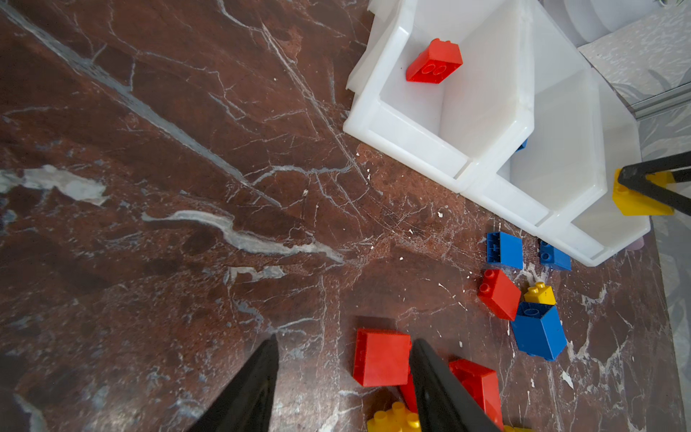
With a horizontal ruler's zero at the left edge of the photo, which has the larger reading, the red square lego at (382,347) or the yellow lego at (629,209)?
the yellow lego
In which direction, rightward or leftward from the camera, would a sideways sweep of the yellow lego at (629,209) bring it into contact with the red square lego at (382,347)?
leftward
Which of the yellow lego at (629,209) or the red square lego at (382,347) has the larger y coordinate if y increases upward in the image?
the yellow lego
